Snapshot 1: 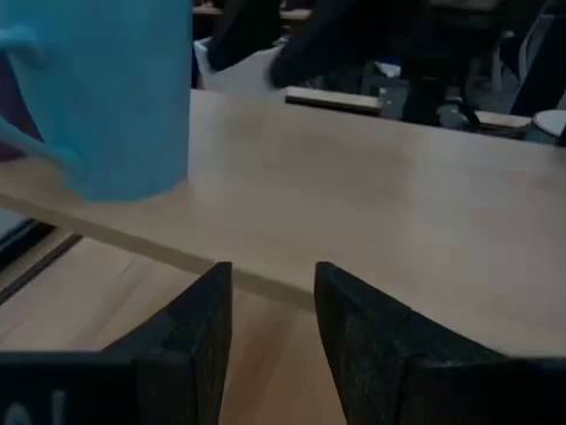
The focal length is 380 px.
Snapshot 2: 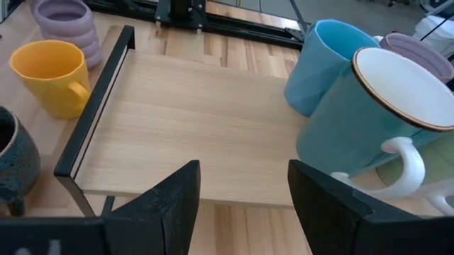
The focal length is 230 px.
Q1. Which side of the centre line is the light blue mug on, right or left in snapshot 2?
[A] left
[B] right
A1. B

